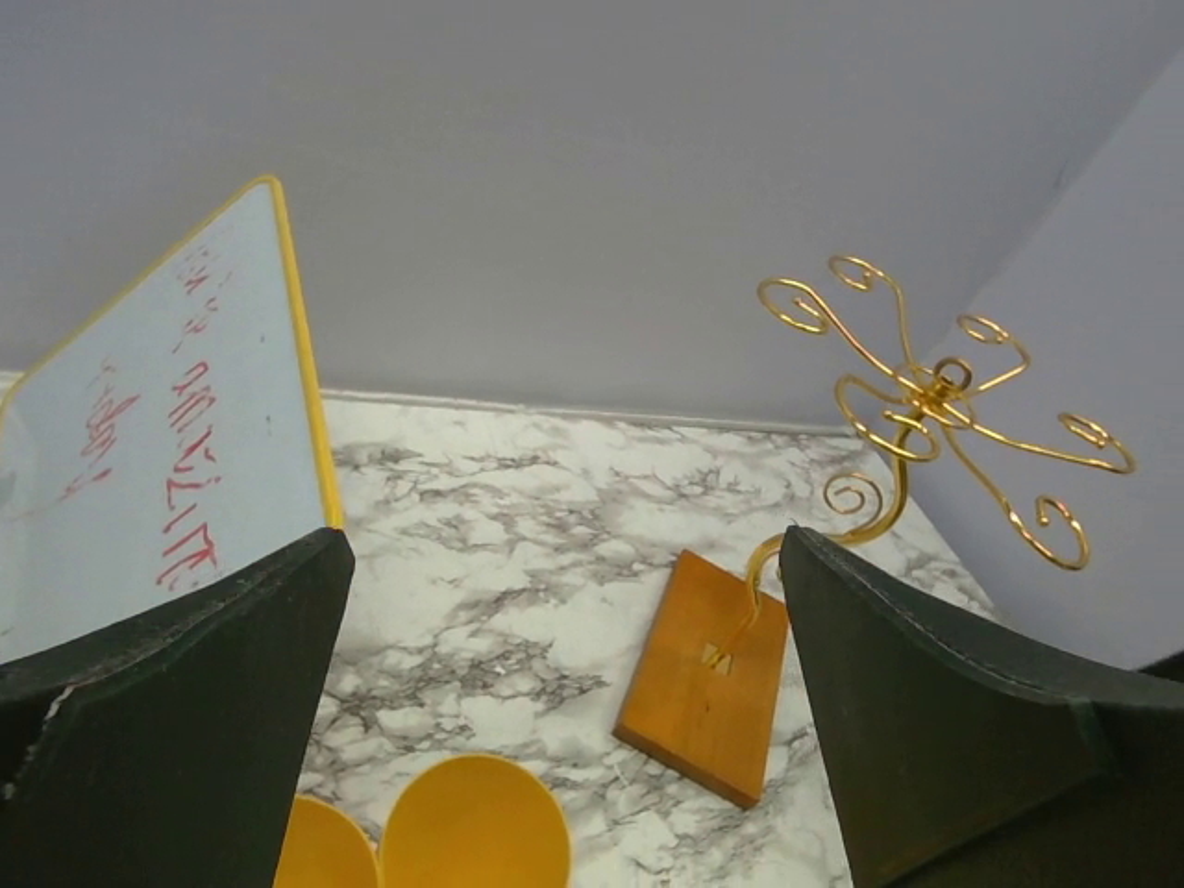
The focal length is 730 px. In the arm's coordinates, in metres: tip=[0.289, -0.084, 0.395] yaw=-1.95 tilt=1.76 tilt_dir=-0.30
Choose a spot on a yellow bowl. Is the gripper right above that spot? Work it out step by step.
Yellow bowl: at (474, 822)
Going straight down, the gripper lands: below the picture
Gap right in the picture ≈ 0.043 m
Gap up in the picture ≈ 0.056 m
Picture right, in the arm's axes = (cos(yaw), sin(yaw)) = (cos(-1.95), sin(-1.95)) = (-0.370, -0.929)
Picture up, in the arm's axes = (-sin(yaw), cos(yaw)) = (0.929, -0.370)
Move = gap right * picture right + gap up * picture up = 0.043 * (-0.370, -0.929) + 0.056 * (0.929, -0.370) = (0.036, -0.061) m
New position = tip + move = (0.289, -0.084) + (0.036, -0.061) = (0.325, -0.145) m
Distance to move = sqrt(0.036^2 + (-0.061)^2) = 0.071 m
Lined up (within 0.02 m)? 0.071 >= 0.02, so no
